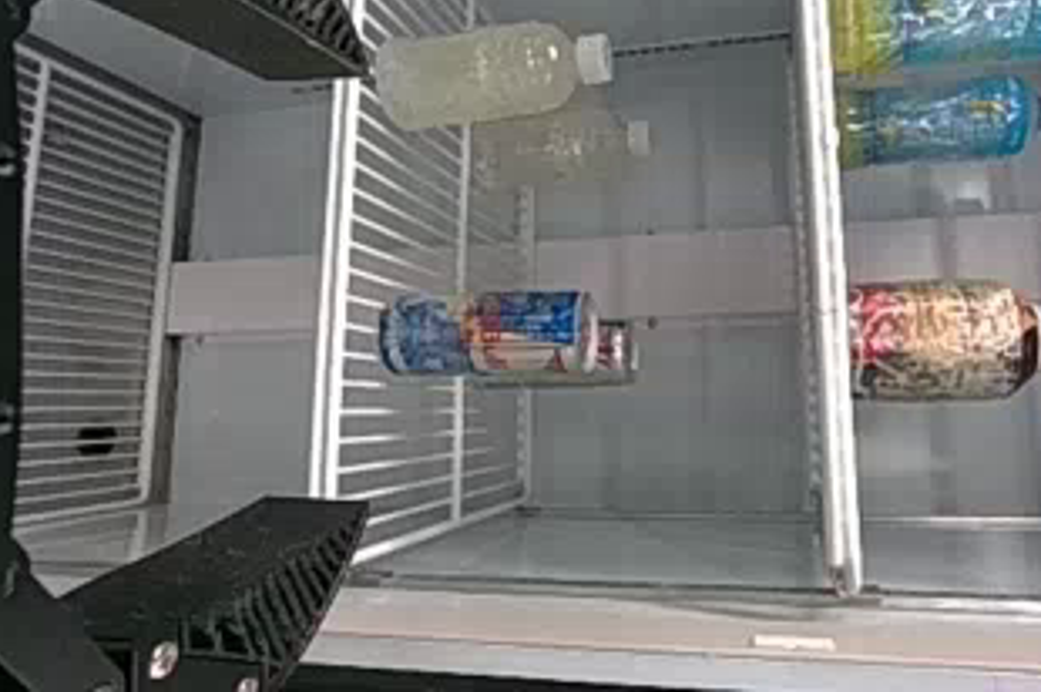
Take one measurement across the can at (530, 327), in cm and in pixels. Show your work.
Physical span ≈ 4.8 cm
Opposite edges: (530, 293), (530, 371)
Span in the image = 371 − 293 = 78 px
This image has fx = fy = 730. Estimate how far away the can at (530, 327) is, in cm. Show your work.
Depth = focal length × physical span / span in the image = 730 × 4.8 / 78 = 44.9 cm
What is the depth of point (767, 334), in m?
0.723
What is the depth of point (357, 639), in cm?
33.9
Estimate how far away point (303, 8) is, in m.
0.147
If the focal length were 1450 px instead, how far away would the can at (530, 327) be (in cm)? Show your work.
Depth = focal length × physical span / span in the image = 1450 × 4.8 / 78 = 89.2 cm
